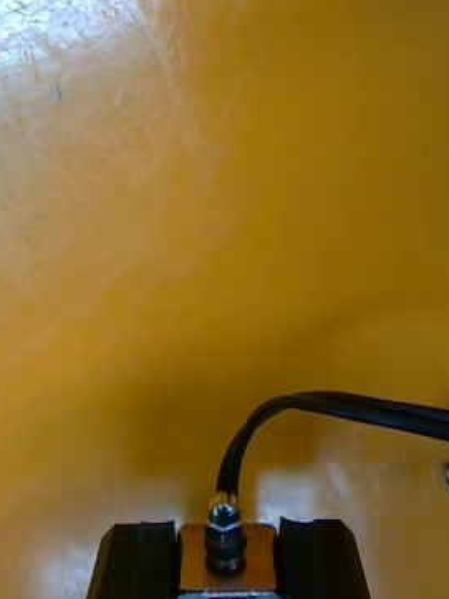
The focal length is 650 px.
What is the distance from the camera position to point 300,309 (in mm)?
108

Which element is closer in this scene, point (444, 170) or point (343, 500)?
point (444, 170)

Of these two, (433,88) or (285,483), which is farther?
(285,483)

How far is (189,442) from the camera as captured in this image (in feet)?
0.384

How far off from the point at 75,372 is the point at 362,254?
5.2 cm

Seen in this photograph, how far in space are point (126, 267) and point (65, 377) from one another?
23 mm

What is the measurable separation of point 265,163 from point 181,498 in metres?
0.063

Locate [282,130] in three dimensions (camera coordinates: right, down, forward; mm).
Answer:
(9, -26, 97)

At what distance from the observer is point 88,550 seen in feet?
0.413

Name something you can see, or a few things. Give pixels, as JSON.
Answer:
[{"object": "black cable", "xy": [413, 418]}]

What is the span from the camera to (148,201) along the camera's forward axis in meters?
0.101

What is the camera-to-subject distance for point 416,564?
0.128 m

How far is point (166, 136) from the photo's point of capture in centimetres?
9.7

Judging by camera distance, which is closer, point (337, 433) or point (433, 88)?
point (433, 88)

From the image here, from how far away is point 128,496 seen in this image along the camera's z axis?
0.399 feet

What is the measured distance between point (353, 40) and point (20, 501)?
0.320ft

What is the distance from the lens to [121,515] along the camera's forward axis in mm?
123

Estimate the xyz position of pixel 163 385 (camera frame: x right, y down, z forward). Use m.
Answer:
(-0.010, 0.014, 0.113)
